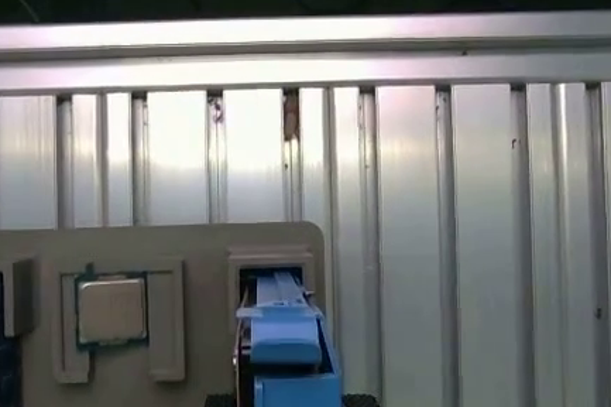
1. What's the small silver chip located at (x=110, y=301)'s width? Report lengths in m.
Roughly 0.032 meters.
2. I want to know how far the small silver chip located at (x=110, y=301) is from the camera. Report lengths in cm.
Roughly 27.5 centimeters.
